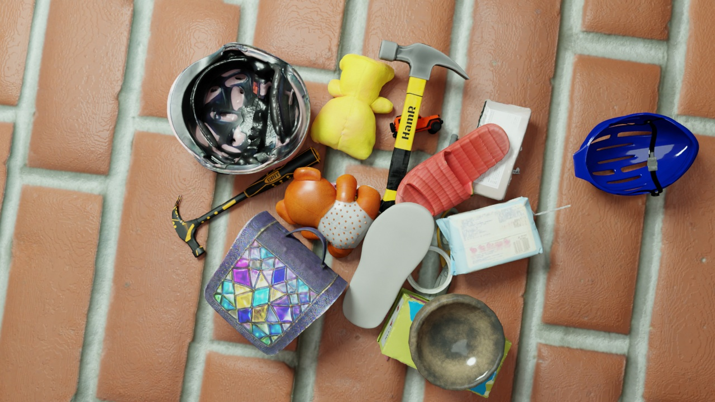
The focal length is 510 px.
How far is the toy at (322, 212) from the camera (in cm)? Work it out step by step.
Opposite edges: (289, 183), (367, 231)
Physical size ≈ 17.2 cm
Apparent size = √((367 - 289)² + (231 - 183)²) = 92 px
Depth = focal length × physical size / apparent size = 510 × 17.2 / 92 = 95.3 cm
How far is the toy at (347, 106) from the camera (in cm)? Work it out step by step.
Opposite edges: (374, 59), (337, 150)
Physical size ≈ 18.7 cm
Apparent size = √((374 - 337)² + (150 - 59)²) = 98 px
Depth = focal length × physical size / apparent size = 510 × 18.7 / 98 = 97.3 cm
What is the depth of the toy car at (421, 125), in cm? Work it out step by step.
Opposite edges: (389, 127), (443, 121)
Physical size ≈ 10.4 cm
Apparent size = √((443 - 389)² + (127 - 121)²) = 54 px
Depth = focal length × physical size / apparent size = 510 × 10.4 / 54 = 98.2 cm
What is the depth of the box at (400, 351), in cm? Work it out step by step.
Opposite edges: (387, 318), (499, 371)
Physical size ≈ 23.4 cm
Apparent size = √((499 - 387)² + (371 - 318)²) = 124 px
Depth = focal length × physical size / apparent size = 510 × 23.4 / 124 = 96.2 cm
